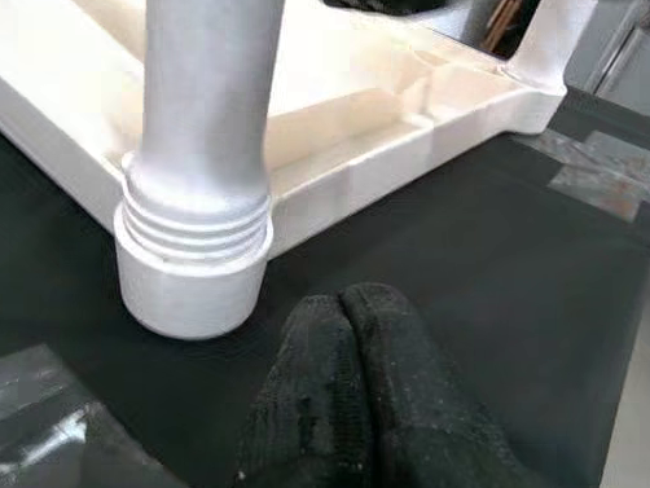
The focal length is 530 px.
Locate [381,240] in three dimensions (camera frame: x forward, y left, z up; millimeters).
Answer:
(280, -30, 2)

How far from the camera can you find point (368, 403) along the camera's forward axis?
6.7cm

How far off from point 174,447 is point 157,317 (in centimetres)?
4.6

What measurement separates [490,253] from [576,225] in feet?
0.297

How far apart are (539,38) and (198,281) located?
387 mm

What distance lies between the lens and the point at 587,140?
48.2cm

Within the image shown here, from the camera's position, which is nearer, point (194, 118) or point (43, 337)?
point (194, 118)

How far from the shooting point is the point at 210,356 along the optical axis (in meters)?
0.192

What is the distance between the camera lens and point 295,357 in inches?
2.85

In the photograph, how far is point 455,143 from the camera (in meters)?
0.360

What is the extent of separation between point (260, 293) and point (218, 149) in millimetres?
86

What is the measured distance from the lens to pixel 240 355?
195mm

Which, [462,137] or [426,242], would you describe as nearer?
[426,242]

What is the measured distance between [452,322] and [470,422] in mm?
186

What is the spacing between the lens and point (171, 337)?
0.638ft

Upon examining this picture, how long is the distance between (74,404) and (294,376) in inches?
5.02

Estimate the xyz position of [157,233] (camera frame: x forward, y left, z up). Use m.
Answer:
(0.161, 0.052, 0.003)

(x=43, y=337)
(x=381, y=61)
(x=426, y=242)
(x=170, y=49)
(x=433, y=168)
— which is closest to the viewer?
(x=170, y=49)

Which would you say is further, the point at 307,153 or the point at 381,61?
the point at 381,61

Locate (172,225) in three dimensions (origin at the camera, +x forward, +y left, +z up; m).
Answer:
(0.159, 0.046, 0.006)

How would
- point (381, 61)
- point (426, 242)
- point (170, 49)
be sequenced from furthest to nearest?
point (381, 61)
point (426, 242)
point (170, 49)

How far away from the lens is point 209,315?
0.185 m

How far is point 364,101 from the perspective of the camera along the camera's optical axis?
0.327m
